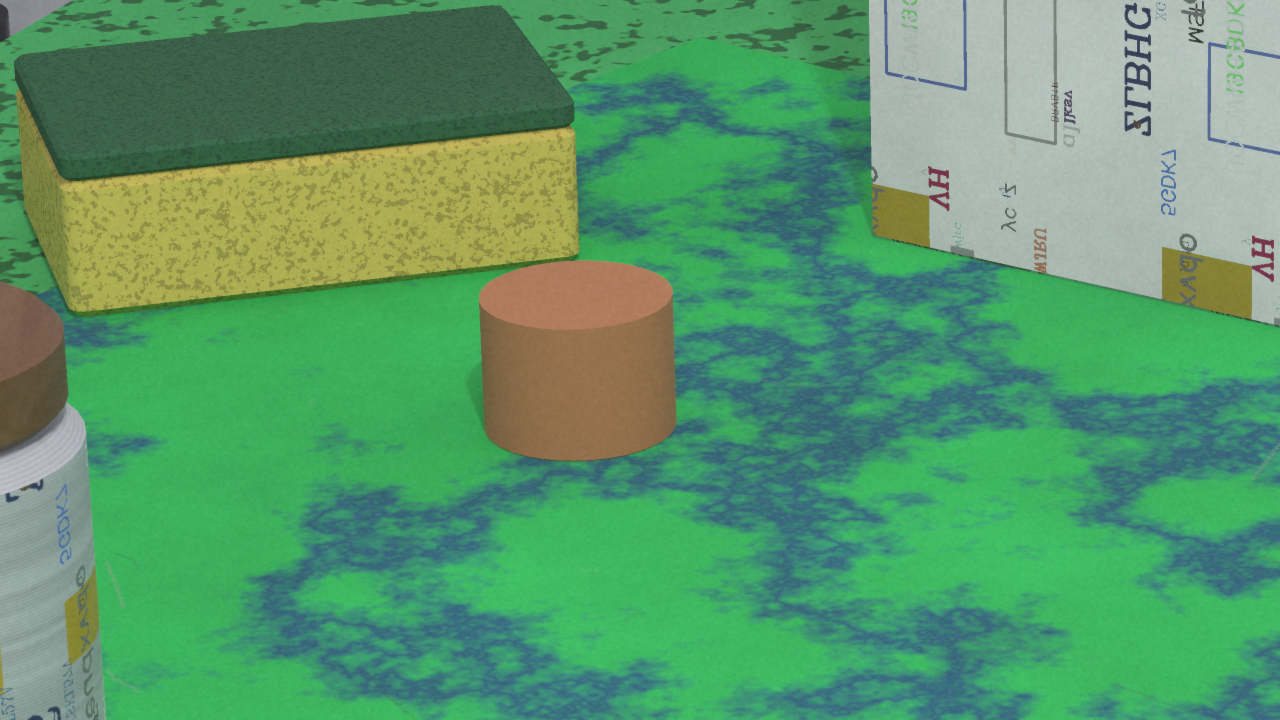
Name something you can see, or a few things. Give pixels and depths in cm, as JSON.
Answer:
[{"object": "cap", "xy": [578, 360], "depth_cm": 111.8}]

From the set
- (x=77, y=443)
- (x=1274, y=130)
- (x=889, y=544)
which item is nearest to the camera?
(x=77, y=443)

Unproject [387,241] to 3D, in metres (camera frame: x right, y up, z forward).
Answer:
(-0.054, 0.025, 1.217)

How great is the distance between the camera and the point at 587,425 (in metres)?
1.123

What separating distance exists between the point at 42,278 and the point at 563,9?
209mm

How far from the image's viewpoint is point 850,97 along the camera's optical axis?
52.25 inches

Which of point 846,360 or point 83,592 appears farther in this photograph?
point 846,360

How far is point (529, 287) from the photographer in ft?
3.733

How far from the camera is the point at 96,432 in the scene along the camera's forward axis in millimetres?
1148

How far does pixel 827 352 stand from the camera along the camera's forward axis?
1.177 metres

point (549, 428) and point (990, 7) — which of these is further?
point (990, 7)

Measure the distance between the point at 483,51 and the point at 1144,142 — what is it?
154 mm

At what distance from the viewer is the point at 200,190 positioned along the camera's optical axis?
1.203 metres

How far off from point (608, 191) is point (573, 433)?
157 millimetres

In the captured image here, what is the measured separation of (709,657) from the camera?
3.404 ft

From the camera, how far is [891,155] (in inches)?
48.38

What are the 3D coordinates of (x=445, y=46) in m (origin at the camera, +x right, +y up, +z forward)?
(-0.043, 0.069, 1.253)

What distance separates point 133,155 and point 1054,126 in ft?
0.632
